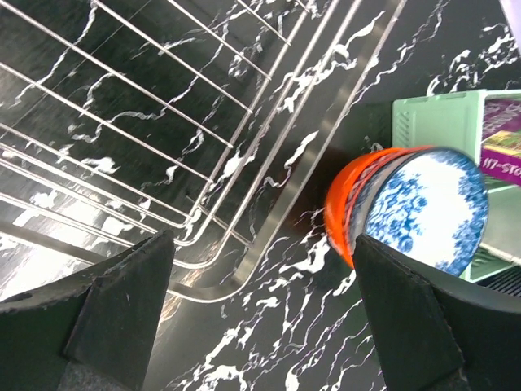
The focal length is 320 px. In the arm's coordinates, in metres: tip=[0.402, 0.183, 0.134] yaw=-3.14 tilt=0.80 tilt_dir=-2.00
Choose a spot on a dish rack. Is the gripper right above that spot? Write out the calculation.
Dish rack: at (31, 238)
Spot straight below the gripper: (201, 201)
Gap right in the image ≈ -0.119 m
Gap up in the image ≈ -0.018 m
Image right, in the arm's axes = (cos(yaw), sin(yaw)) = (cos(-3.14), sin(-3.14)) = (-1.000, -0.002)
Image up, in the arm's axes = (-sin(yaw), cos(yaw)) = (0.002, -1.000)
Move = gap right × image right + gap up × image up = -0.119 × (-1.000, -0.002) + (-0.018) × (0.002, -1.000) = (0.119, 0.018) m
Target = tip + move = (0.402, 0.183) + (0.119, 0.018) = (0.521, 0.201) m
Distance to move = √(0.119² + 0.018²) = 0.120 m
Lined up (within 0.02 m)? 0.120 ≥ 0.02, so no
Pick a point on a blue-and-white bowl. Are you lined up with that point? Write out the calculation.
Blue-and-white bowl: at (429, 208)
Spot straight below the gripper: (201, 201)
Gap right in the image ≈ 0.185 m
Gap up in the image ≈ -0.009 m
Image right, in the arm's axes = (cos(yaw), sin(yaw)) = (cos(-3.14), sin(-3.14)) = (-1.000, -0.002)
Image up, in the arm's axes = (-sin(yaw), cos(yaw)) = (0.002, -1.000)
Move = gap right × image right + gap up × image up = 0.185 × (-1.000, -0.002) + (-0.009) × (0.002, -1.000) = (-0.185, 0.009) m
Target = tip + move = (0.402, 0.183) + (-0.185, 0.009) = (0.217, 0.192) m
Distance to move = √((-0.185)² + 0.009²) = 0.185 m
Lined up (within 0.02 m)? 0.185 ≥ 0.02, so no
